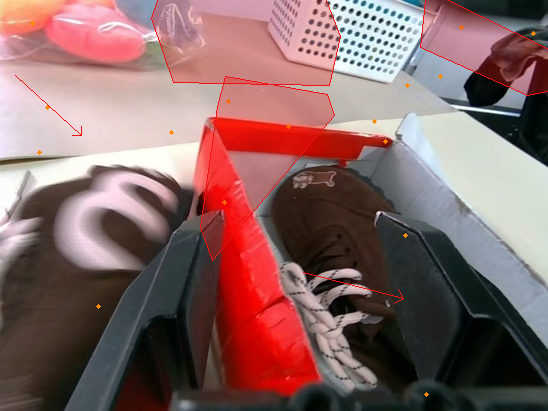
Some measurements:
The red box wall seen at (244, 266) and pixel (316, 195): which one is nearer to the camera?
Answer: The red box wall seen at (244, 266).
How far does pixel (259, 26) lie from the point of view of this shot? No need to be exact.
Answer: 637 millimeters.
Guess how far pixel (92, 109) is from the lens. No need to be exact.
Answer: 304 millimeters.
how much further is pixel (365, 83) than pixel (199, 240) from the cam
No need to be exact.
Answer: 496 millimeters.
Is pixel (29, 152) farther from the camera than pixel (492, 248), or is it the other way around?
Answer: Pixel (29, 152).
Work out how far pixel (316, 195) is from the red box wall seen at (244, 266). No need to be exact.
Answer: 91 millimeters.
